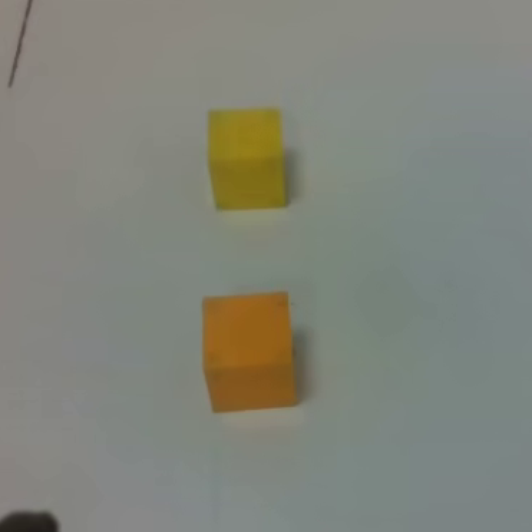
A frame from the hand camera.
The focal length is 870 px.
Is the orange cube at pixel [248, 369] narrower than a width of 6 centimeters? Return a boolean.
True
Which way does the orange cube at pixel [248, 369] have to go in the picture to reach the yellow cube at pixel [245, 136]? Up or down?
Up
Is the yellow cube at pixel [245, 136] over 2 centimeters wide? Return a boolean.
True
